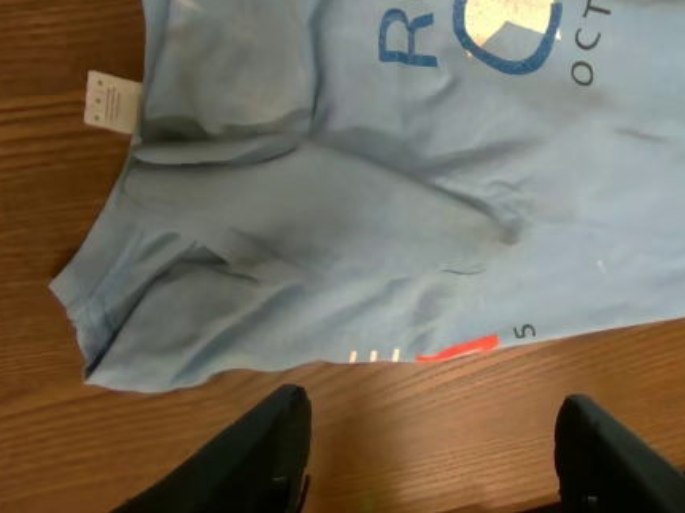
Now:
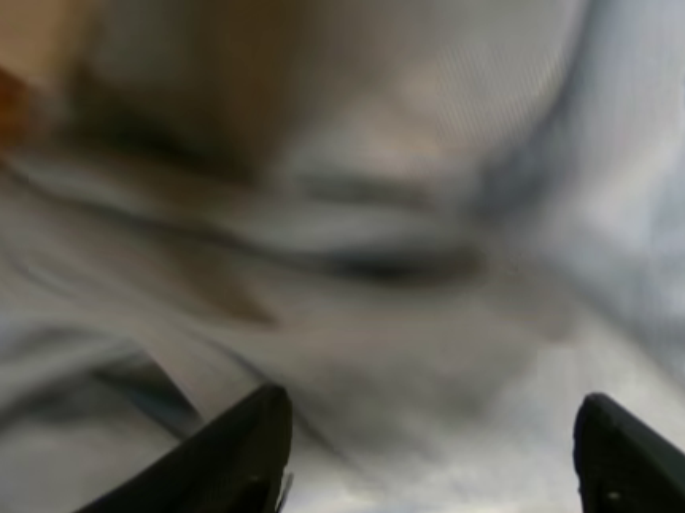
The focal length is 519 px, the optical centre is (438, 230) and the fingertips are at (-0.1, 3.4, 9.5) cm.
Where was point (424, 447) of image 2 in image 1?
[330, 252]
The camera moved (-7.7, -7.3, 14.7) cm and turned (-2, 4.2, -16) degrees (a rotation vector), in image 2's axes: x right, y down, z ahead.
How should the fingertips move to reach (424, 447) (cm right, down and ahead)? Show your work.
Match in image 1: (330, 252)
Lens distortion: small
Without the rotation = (330, 252) rotated by (2, -4.2, 16) degrees = (291, 198)
Parallax in y = 198 - 447 = -249 px
Pixels from centre = 198 - 230 = -32 px
Depth = (focal length · move down - pixels from centre · move ahead) / parallax = (519 · (-7.3) - (-32) · 14.7) / (-249) = (-3788.7 - (-470.4)) / (-249) = -3318.3 / (-249) = 13.3 cm
Right of the camera = (x - centre x) · depth / focal length = (424 - 438) · 13.3 / 519 = -0.4 cm
Down from the camera = (y - centre y) · depth / focal length = (447 - 230) · 13.3 / 519 = 5.6 cm
From the fingertips = (right, down, depth) - fingertips = (-0.4, 5.6, 13.3) - (-0.1, 3.4, 9.5) = (-0.3, 2.2, 3.8) cm
Between the fingers? no
